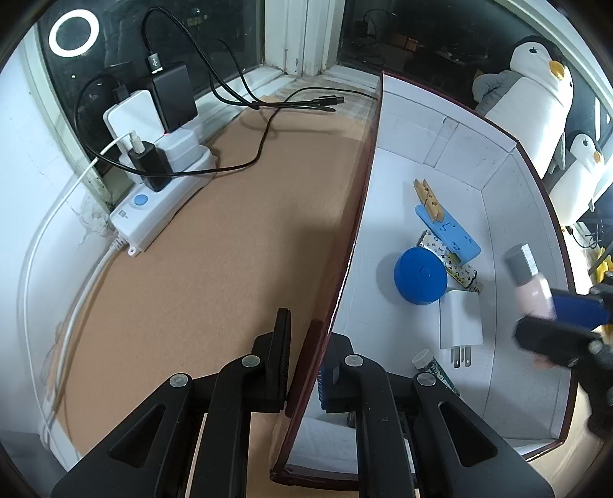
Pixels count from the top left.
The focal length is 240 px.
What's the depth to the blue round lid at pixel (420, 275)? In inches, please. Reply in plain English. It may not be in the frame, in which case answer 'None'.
Close to 6.9 inches.

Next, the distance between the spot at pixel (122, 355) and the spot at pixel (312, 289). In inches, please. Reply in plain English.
Around 6.7 inches, point to point.

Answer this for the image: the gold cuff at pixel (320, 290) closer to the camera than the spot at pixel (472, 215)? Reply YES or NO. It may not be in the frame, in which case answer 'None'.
None

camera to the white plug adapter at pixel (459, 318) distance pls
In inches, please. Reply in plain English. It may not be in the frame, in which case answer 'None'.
It's 5.9 inches away.

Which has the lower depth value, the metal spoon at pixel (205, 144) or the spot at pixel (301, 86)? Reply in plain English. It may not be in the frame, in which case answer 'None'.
None

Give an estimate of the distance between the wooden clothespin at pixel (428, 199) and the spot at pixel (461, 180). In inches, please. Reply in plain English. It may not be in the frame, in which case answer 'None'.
roughly 4.3 inches

